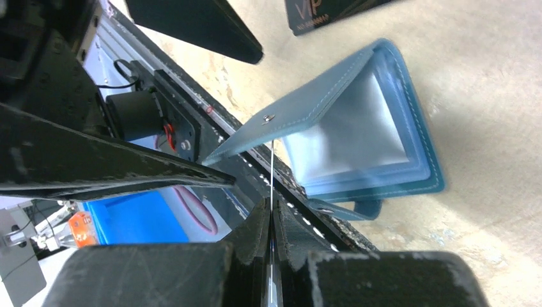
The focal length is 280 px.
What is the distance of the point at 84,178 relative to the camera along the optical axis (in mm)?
85

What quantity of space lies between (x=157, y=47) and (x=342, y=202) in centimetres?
31.6

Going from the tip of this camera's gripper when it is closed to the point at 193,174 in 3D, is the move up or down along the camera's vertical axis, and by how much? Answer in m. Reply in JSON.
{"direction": "up", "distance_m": 0.019}

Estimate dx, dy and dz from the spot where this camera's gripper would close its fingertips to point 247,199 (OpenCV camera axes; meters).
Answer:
(-0.029, 0.019, 0.149)

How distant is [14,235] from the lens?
94.2 centimetres

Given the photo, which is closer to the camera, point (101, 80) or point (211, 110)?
point (211, 110)

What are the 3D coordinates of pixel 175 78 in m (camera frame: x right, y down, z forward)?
(-0.127, -0.099, 0.348)

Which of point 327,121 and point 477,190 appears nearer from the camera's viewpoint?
point 477,190

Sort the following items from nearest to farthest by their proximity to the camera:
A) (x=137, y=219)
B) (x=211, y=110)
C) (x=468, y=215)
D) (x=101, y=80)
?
(x=468, y=215), (x=211, y=110), (x=137, y=219), (x=101, y=80)

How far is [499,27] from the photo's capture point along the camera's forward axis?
0.359 ft

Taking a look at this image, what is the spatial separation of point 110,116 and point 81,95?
23.4 centimetres

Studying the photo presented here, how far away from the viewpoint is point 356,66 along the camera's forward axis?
0.407 feet

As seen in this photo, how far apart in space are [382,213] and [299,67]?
113 mm

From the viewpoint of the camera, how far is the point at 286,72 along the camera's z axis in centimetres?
20.3

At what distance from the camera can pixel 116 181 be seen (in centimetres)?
9.6

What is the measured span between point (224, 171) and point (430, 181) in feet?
0.730

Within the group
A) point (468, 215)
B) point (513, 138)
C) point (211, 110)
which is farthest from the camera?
point (211, 110)

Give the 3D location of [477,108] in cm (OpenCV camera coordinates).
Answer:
(9.0, -2.2, 12.3)

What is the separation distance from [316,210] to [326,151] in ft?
0.215

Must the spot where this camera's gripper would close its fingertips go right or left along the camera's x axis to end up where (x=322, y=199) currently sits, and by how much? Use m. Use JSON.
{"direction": "right", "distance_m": 0.034}

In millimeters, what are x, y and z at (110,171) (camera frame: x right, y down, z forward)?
(-56, 5, 93)

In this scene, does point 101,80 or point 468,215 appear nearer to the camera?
point 468,215

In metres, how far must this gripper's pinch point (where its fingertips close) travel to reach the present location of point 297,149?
0.060

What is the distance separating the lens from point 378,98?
0.141m

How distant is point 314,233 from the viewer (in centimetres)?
23.0

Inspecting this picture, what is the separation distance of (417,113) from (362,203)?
0.064 meters

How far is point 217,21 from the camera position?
0.141 metres
